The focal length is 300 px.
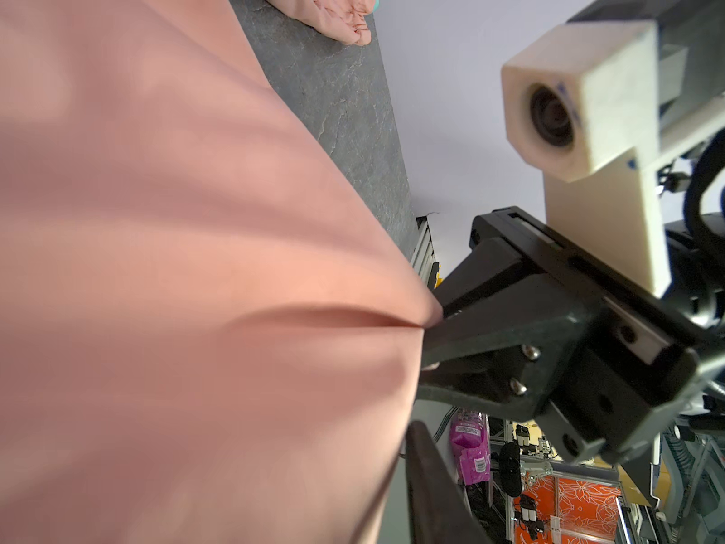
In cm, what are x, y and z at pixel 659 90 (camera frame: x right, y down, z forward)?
(7.0, -4.0, 7.0)

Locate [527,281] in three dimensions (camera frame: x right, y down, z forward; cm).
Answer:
(6.4, 0.3, 11.7)

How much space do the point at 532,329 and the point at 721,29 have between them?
82mm

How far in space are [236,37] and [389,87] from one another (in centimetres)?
38.4

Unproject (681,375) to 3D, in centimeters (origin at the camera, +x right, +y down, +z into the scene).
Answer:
(9.7, 2.9, 9.2)

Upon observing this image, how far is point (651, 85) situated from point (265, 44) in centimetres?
23.9

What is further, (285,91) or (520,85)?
(285,91)

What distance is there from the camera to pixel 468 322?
0.368ft

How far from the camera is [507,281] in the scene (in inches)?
4.97

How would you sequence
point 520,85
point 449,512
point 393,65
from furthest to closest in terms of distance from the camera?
1. point 393,65
2. point 520,85
3. point 449,512

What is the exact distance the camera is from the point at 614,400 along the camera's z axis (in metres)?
0.105

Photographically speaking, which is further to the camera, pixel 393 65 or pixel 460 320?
pixel 393 65

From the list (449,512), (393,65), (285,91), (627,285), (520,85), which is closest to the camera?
(449,512)

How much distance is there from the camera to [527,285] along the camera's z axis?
0.116m

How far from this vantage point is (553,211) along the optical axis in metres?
0.127

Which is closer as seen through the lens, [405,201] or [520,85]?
[520,85]

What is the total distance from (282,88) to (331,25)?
0.090 metres

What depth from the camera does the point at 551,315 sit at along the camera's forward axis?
0.342 ft

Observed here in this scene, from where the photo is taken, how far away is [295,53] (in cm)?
25.8

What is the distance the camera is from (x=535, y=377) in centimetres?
11.7

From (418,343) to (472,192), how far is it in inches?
21.24

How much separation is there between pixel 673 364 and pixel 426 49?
0.523m

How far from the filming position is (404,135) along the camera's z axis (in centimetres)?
54.7
